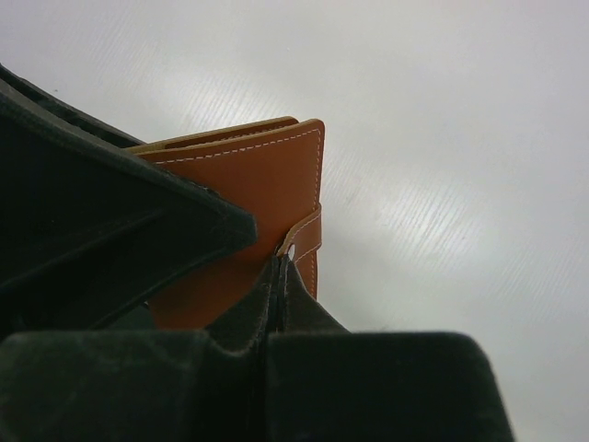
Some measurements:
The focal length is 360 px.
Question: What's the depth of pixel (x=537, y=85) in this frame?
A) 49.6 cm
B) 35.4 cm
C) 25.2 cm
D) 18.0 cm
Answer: B)

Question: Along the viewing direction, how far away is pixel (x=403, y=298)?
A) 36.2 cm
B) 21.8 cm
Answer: A)

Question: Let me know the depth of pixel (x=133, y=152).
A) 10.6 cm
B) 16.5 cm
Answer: A)

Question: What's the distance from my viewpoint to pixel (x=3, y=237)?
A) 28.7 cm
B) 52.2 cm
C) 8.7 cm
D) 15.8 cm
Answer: C)

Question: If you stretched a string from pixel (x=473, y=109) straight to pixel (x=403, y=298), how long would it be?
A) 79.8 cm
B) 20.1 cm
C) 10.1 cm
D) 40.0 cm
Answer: B)

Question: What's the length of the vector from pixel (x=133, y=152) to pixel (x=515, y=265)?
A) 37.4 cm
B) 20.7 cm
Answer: A)

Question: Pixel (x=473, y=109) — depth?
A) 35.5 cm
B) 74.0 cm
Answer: A)

